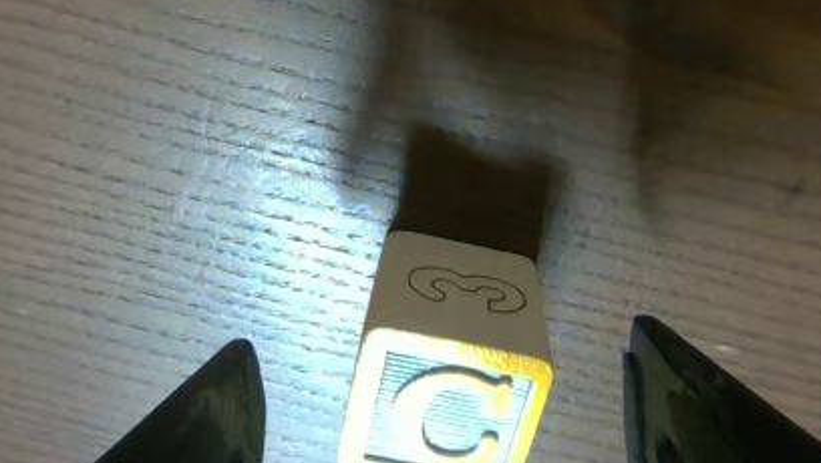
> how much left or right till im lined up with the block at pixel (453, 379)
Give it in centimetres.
Right: 0.4 cm.
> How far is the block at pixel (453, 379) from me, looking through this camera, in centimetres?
9.9 cm.
